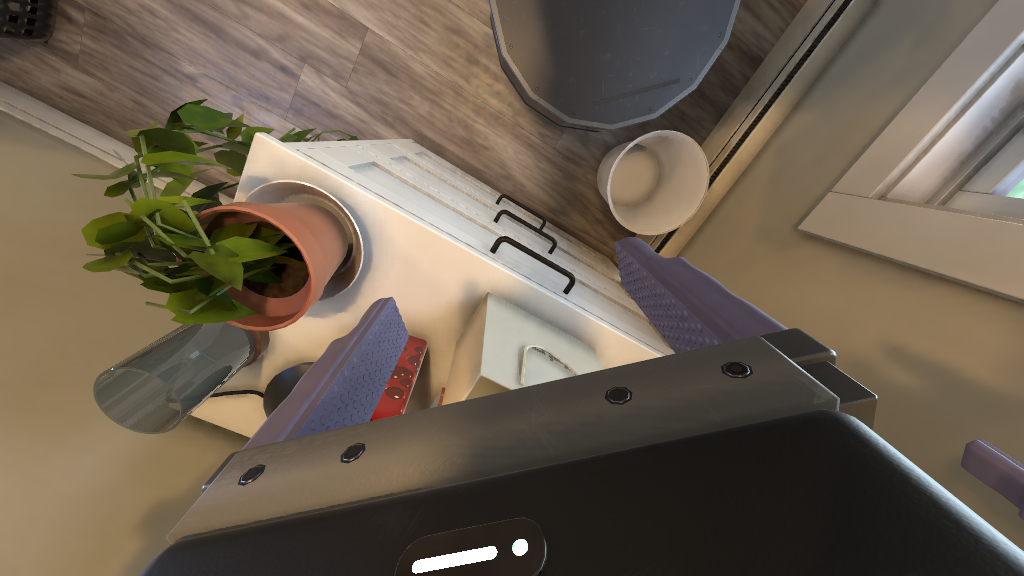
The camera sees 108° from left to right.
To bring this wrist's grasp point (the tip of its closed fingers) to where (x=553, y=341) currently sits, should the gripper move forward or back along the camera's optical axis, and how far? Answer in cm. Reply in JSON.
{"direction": "forward", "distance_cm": 32.3}

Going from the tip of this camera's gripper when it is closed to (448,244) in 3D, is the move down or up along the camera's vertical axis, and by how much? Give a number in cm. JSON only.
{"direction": "up", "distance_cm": 6.1}

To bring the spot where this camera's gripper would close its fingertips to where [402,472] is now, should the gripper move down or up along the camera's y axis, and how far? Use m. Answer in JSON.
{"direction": "down", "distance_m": 0.030}

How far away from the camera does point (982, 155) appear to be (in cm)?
60.5

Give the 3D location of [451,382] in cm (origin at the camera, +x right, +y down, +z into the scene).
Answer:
(-7.3, 11.3, 44.8)

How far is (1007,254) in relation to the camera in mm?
459

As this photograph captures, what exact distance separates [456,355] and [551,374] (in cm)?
14.7

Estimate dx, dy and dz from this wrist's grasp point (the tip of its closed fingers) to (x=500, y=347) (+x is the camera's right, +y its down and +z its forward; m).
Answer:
(-0.011, 0.064, 0.228)

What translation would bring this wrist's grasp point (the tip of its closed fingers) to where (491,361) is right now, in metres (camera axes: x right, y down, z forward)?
(-0.019, 0.073, 0.193)

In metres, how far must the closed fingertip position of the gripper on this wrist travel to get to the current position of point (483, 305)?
0.327

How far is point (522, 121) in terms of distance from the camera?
1.184m

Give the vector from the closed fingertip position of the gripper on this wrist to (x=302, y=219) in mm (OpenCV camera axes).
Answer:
(-221, -74, 211)

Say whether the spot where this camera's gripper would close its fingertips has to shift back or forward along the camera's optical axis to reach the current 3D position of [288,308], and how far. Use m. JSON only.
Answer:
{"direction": "forward", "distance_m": 0.231}

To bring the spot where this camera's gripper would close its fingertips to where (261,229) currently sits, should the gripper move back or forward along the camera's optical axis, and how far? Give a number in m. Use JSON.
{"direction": "forward", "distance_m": 0.203}

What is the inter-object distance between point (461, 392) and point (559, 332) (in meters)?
0.214

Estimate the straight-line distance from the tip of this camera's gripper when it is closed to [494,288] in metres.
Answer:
0.349

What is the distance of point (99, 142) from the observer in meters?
1.118

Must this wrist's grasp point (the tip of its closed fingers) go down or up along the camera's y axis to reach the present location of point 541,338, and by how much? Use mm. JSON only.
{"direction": "down", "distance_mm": 66}

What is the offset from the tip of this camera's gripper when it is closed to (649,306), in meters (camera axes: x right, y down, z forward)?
(0.055, 0.006, -0.041)

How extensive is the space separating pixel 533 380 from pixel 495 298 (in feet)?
0.540
